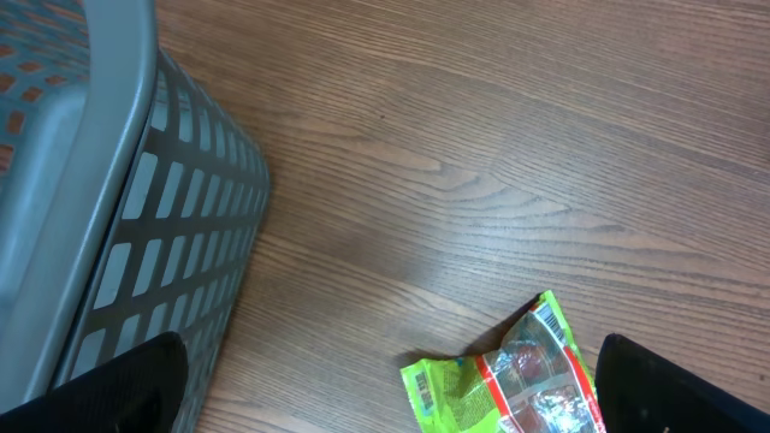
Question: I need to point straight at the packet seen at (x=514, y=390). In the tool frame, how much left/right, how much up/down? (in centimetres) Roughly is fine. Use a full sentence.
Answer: The in-plane displacement from the gripper axis to the packet seen at (x=514, y=390) amounts to 11 cm to the right and 21 cm down.

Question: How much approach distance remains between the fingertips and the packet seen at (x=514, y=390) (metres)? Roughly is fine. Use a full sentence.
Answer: Depth-wise, along the approach, the packet seen at (x=514, y=390) lies in front of the fingers by 0.17 m.

